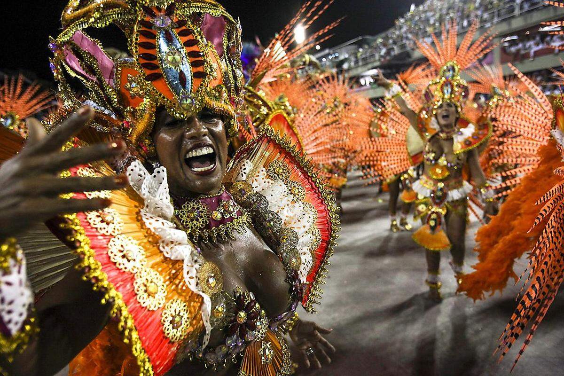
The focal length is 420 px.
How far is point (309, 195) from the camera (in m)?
1.846
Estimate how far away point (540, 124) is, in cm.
181.3
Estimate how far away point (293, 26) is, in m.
2.238
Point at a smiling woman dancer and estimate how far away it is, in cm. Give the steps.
Pixel: (445, 151)
Edge pixels: (439, 297), (450, 25)
Span in pixels = √((450 − 439)² + (297 − 25)²) = 272 px
True span ≈ 222.0 cm
Depth = focal length × true span / span in pixels = 420 × 222.0 / 272 = 342.8 cm
